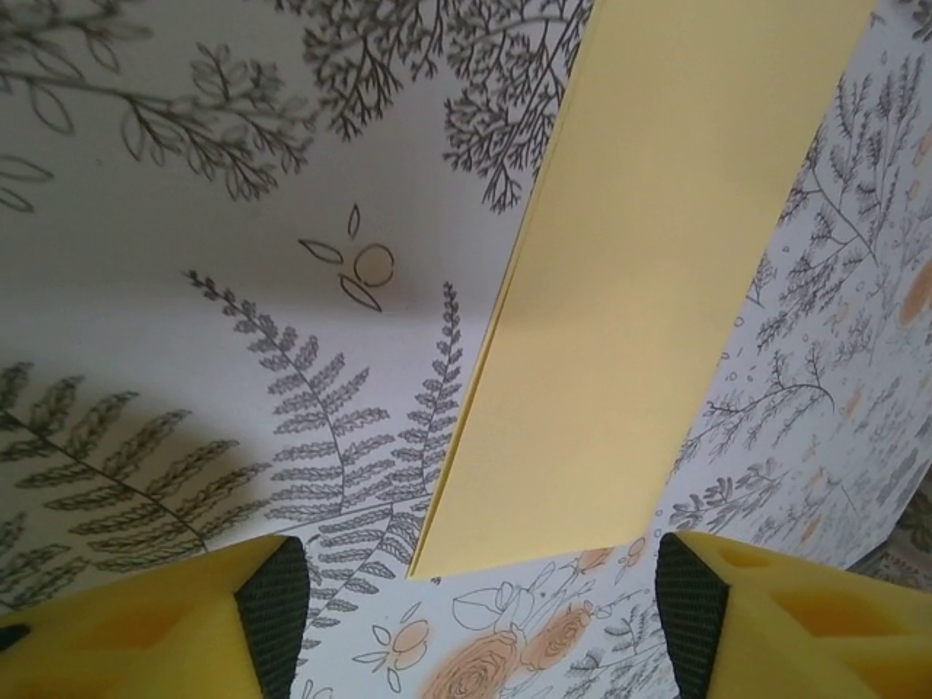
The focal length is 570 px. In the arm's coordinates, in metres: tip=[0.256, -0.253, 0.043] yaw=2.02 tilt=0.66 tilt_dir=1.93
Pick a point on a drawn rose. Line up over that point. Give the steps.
Drawn rose: pixel (561, 634)
Spot straight below the gripper: (390, 466)
Offset right in the image ≈ 0.058 m
Offset up in the image ≈ -0.108 m
Image right, in the arm's axes = (cos(yaw), sin(yaw)) = (cos(2.02), sin(2.02)) = (-0.434, 0.901)
Image up, in the arm's axes = (-sin(yaw), cos(yaw)) = (-0.901, -0.434)
Move = offset right × image right + offset up × image up = 0.058 × (-0.434, 0.901) + (-0.108) × (-0.901, -0.434) = (0.072, 0.099) m
New position = tip + move = (0.256, -0.253) + (0.072, 0.099) = (0.328, -0.154) m
Distance to move = √(0.072² + 0.099²) = 0.122 m
Lined up to begin with (within 0.02 m)? 0.122 ≥ 0.02, so no
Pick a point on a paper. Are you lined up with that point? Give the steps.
Paper: pixel (696, 102)
Spot straight below the gripper: (390, 466)
Offset right in the image ≈ 0.082 m
Offset up in the image ≈ 0.062 m
Image right, in the arm's axes = (cos(yaw), sin(yaw)) = (cos(2.02), sin(2.02)) = (-0.434, 0.901)
Image up, in the arm's axes = (-sin(yaw), cos(yaw)) = (-0.901, -0.434)
Move = offset right × image right + offset up × image up = 0.082 × (-0.434, 0.901) + 0.062 × (-0.901, -0.434) = (-0.091, 0.047) m
New position = tip + move = (0.256, -0.253) + (-0.091, 0.047) = (0.165, -0.206) m
Distance to move = √((-0.091)² + 0.047²) = 0.102 m
Lined up (within 0.02 m)? 0.102 ≥ 0.02, so no
